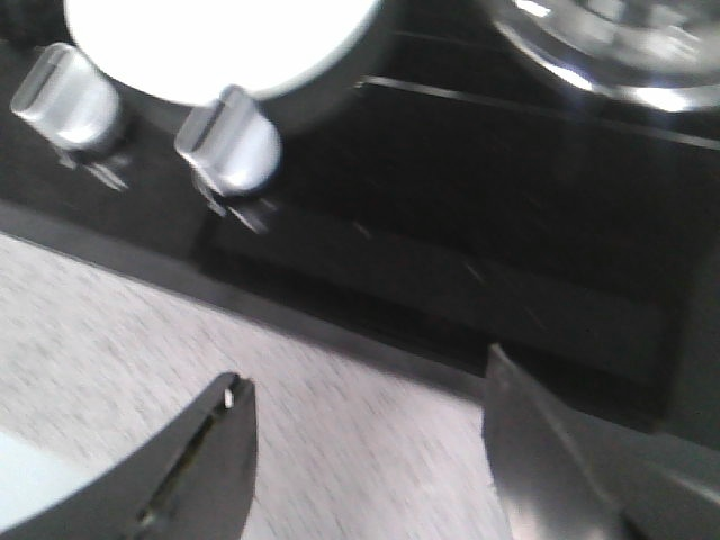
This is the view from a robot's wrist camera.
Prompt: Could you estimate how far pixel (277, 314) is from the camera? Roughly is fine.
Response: 0.26 metres

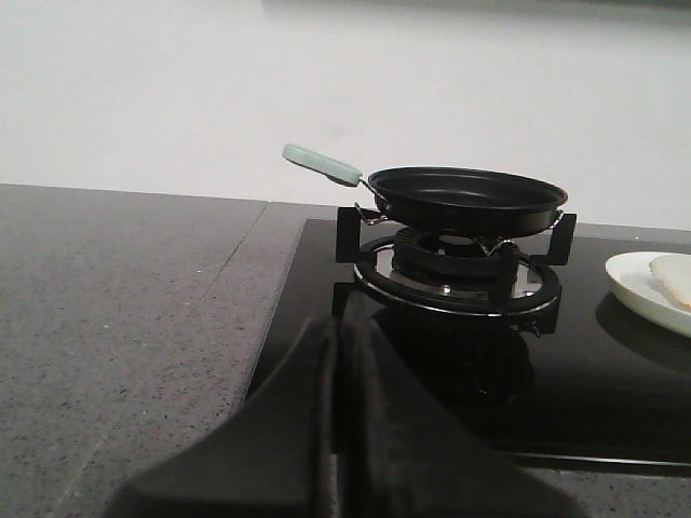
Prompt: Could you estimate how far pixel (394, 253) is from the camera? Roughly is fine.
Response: 0.47 metres

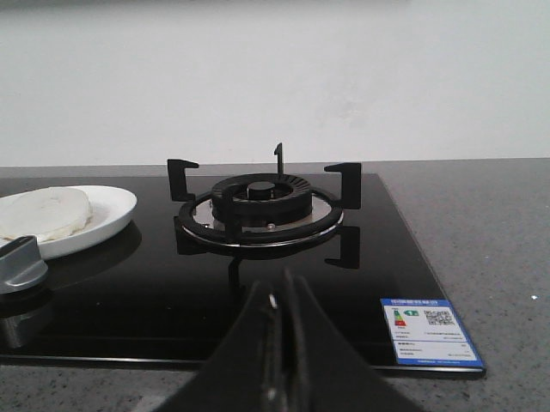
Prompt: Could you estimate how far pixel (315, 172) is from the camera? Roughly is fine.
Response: 0.65 metres

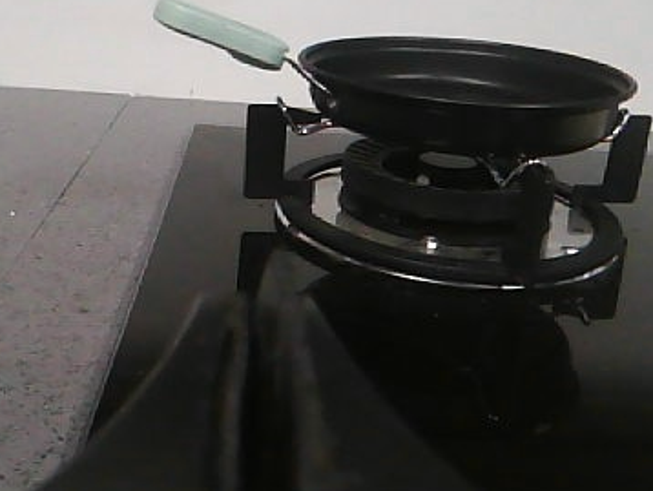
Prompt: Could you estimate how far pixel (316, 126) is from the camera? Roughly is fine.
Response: 0.44 metres

